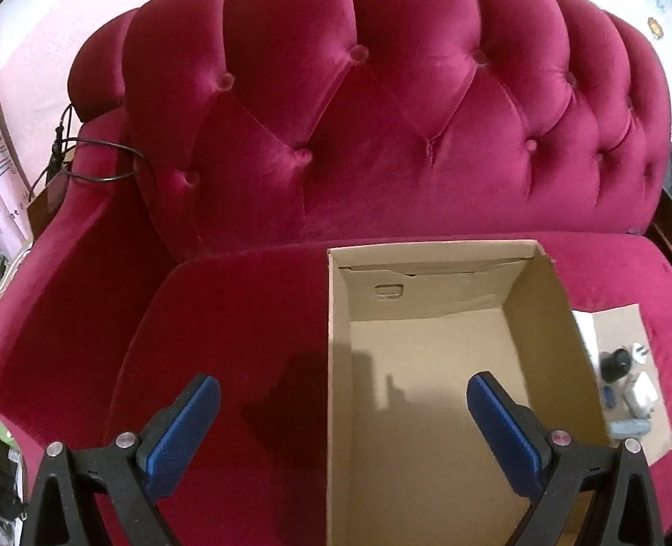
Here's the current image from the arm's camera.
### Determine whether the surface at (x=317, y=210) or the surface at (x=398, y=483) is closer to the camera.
The surface at (x=398, y=483).

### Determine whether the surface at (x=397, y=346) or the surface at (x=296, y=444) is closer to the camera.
The surface at (x=296, y=444).

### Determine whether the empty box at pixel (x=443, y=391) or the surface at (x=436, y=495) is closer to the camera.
The surface at (x=436, y=495).

